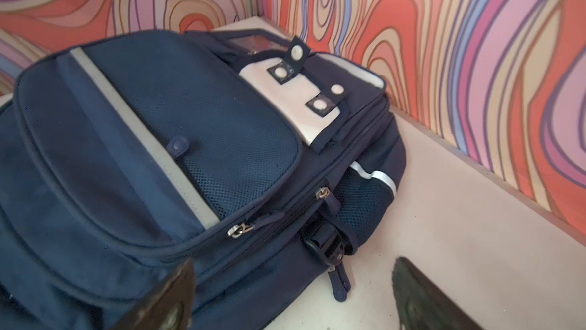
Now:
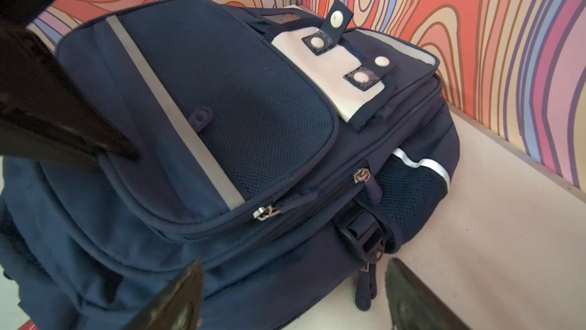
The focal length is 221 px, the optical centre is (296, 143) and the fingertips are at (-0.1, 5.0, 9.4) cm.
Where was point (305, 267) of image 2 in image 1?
[276, 276]
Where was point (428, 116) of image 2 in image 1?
[379, 132]
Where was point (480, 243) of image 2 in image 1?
[422, 234]
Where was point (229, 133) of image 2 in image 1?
[204, 159]
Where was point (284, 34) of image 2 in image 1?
[251, 66]
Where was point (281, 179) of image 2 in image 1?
[253, 198]
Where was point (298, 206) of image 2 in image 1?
[269, 223]
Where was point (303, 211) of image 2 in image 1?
[274, 227]
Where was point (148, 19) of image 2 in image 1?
[115, 52]
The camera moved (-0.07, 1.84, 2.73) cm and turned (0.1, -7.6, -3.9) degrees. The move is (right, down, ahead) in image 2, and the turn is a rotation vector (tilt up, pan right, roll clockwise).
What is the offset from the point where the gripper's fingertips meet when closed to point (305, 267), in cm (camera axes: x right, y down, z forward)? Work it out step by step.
In image 1: (276, 276)
Lens distortion: small
Corrected for the turn = (276, 276) rotated by (-0.1, 7.6, 3.9) degrees = (296, 275)
Parallax in x = 296 - 305 = -9 px, too small to triangulate
Depth by eye ≈ 15.6 cm
Right of the camera ≈ 0.7 cm
Down from the camera ≈ 8.1 cm
From the fingertips = (right, down, depth) - fingertips = (0.7, 8.1, 15.6) - (-0.1, 5.0, 9.4) = (0.8, 3.1, 6.2) cm
Between the fingers? no
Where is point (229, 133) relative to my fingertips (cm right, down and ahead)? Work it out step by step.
In image 1: (204, 159)
Lens distortion: small, but non-square pixels can throw off triangulation
Depth by eye ≈ 15.5 cm
Right of the camera = (x - centre x) · depth / focal length = (229 - 296) · 15.5 / 221 = -4.7 cm
Down from the camera = (y - centre y) · depth / focal length = (133 - 143) · 15.5 / 221 = -0.7 cm
From the fingertips = (right, down, depth) - fingertips = (-4.7, -0.7, 15.5) - (-0.1, 5.0, 9.4) = (-4.6, -5.7, 6.1) cm
Between the fingers? no
